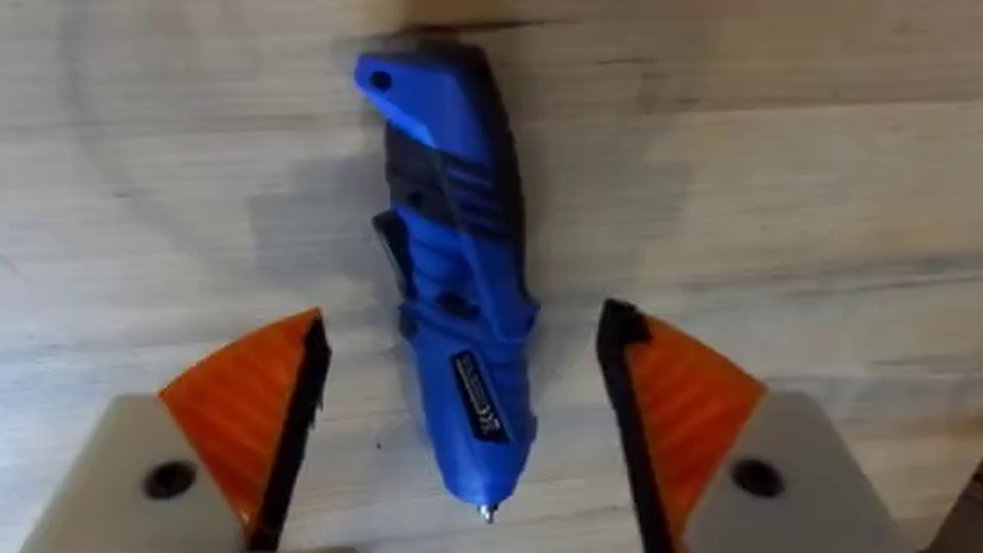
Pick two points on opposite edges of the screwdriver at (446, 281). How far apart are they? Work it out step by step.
Real size ≈ 4.8 cm
Opposite edges: (399, 288), (524, 272)
Size in the image = √((524 − 399)² + (288 − 272)²) = 126 px
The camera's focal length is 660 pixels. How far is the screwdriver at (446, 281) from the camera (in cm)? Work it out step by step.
Depth = focal length × real size / size in the image = 660 × 4.8 / 126 = 25.1 cm
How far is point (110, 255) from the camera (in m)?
0.25
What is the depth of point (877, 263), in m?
0.32
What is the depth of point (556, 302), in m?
0.30
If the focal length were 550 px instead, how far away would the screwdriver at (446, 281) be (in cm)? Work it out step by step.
Depth = focal length × real size / size in the image = 550 × 4.8 / 126 = 21.0 cm
